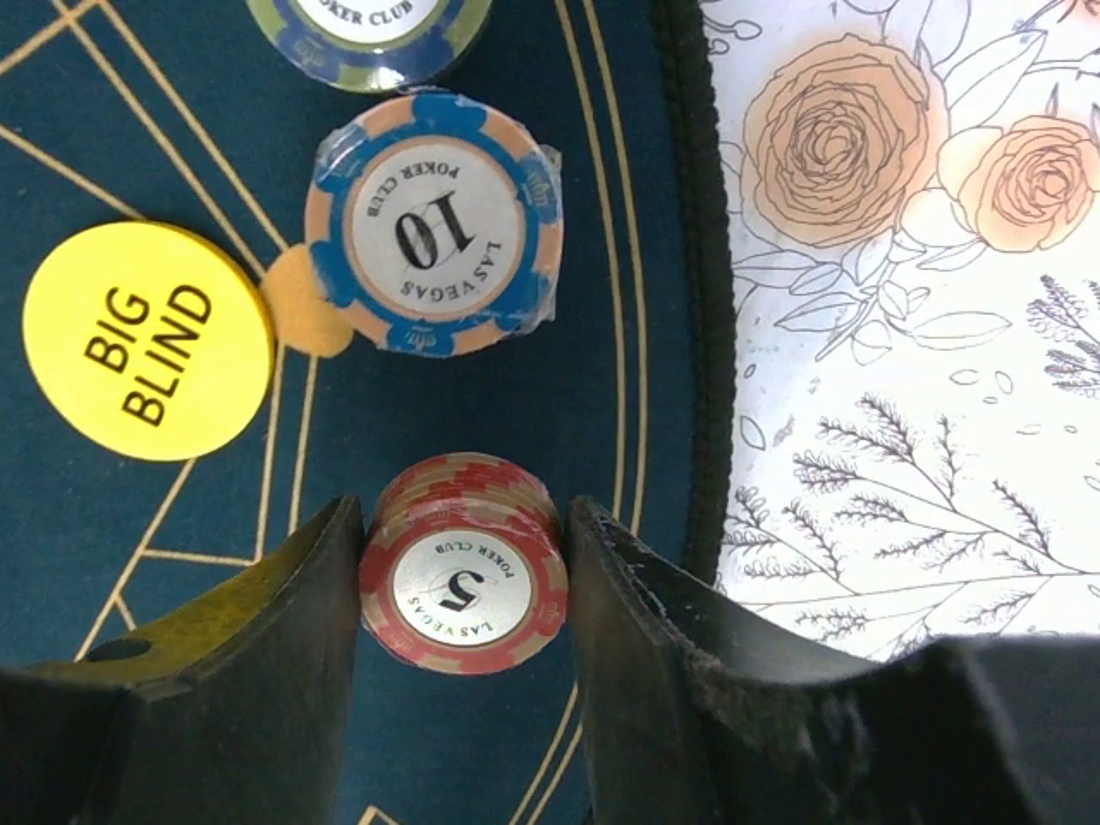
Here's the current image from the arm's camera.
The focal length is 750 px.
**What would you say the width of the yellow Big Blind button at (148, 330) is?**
Around 5.0 centimetres

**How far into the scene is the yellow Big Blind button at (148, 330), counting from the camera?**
Around 14.9 centimetres

